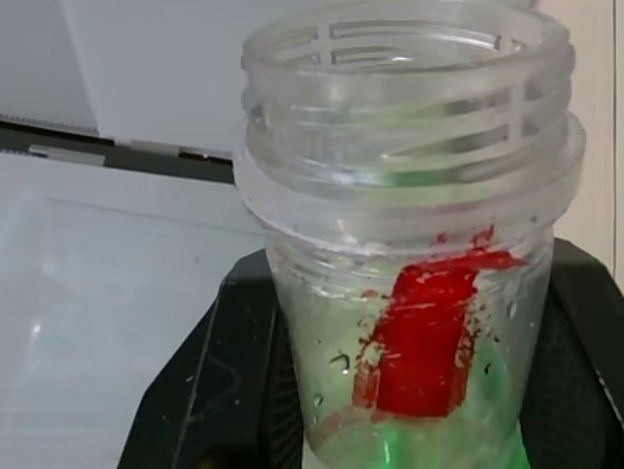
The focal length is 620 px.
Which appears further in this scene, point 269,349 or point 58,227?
point 58,227

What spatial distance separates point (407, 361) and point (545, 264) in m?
0.019

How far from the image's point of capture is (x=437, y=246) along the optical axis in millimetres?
61

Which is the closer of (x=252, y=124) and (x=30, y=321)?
(x=252, y=124)

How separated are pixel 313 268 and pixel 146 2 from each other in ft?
0.933

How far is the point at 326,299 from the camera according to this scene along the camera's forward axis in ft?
0.216

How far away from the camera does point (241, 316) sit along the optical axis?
71 millimetres

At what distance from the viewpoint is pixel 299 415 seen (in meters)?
0.075

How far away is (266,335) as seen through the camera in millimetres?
68

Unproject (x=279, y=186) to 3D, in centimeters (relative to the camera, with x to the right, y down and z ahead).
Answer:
(-0.3, -0.5, 6.5)

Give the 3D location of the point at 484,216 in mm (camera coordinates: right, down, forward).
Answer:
(17, -2, 61)

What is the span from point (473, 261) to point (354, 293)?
12mm

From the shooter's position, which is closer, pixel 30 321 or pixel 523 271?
pixel 523 271

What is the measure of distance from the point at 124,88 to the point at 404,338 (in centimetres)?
40.1

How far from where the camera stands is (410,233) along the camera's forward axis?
0.060m

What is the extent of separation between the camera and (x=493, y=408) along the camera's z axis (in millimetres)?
72

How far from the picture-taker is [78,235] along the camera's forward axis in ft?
1.373

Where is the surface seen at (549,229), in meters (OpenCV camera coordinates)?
(0.026, -0.001, 0.067)

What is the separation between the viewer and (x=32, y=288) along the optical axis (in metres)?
0.393
